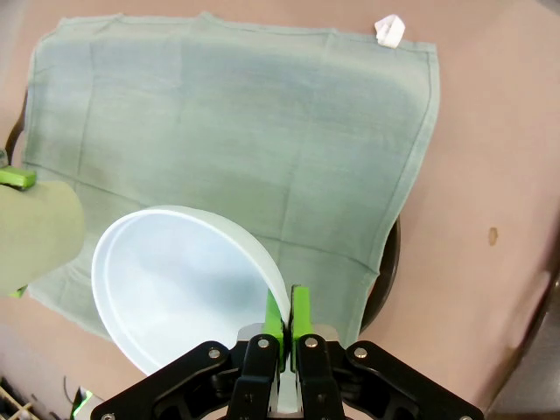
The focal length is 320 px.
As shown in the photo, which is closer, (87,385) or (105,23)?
(105,23)

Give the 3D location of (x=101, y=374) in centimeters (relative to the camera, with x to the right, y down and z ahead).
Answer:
(-23.2, 20.8, 35.1)

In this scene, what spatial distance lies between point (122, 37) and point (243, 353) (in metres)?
0.312

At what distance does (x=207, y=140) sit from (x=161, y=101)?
0.201 feet

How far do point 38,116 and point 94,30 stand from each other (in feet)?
0.404

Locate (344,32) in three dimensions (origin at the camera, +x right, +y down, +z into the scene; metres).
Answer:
(0.055, -0.144, 0.212)

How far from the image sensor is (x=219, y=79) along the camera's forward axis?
24.0cm

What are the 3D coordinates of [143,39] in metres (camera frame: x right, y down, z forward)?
(-0.121, -0.169, 0.249)

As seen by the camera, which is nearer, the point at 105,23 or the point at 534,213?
the point at 534,213

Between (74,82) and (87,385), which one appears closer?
(74,82)

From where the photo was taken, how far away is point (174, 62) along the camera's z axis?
0.247 metres

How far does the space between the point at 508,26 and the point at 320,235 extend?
9.44 inches

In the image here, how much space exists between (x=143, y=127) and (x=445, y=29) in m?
0.272

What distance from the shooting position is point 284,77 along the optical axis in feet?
0.733

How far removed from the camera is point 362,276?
0.786ft

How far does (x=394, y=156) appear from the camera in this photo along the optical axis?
0.718 ft

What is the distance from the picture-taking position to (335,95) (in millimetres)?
218

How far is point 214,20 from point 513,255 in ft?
1.045

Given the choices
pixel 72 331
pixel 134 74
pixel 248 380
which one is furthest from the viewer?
pixel 72 331

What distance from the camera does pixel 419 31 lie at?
0.640ft

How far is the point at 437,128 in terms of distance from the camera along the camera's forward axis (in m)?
0.207

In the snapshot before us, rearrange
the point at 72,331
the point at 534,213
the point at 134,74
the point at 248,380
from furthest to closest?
the point at 72,331
the point at 134,74
the point at 534,213
the point at 248,380

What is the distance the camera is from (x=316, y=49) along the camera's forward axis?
21.3 cm
